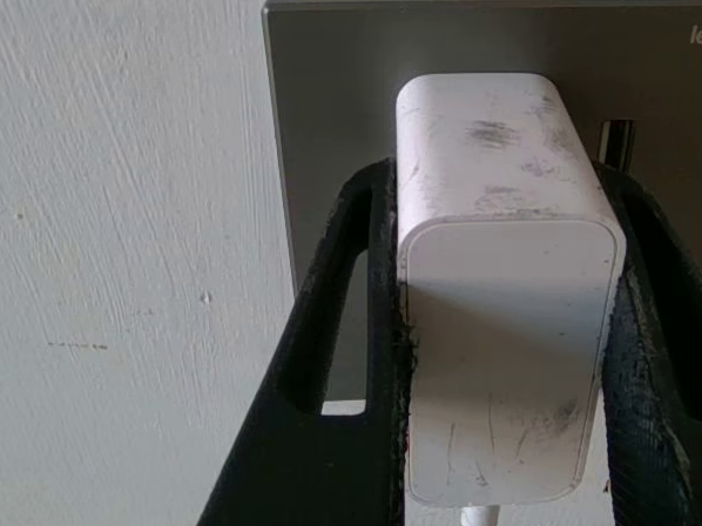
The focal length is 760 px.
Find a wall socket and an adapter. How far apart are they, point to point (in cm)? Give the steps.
Wall socket: pixel (687, 93), depth ≈ 13.2 cm
Adapter: pixel (503, 283), depth ≈ 10.0 cm
Difference across the image ≈ 4.6 cm
Depth difference = 13.2 − 10.0 = 3.2 cm
Total distance = √(difference across the image² + depth difference²) = √(4.6² + 3.2²) = 5.6 cm
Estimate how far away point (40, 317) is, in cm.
16.4
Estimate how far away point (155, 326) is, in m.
0.166
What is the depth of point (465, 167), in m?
0.105
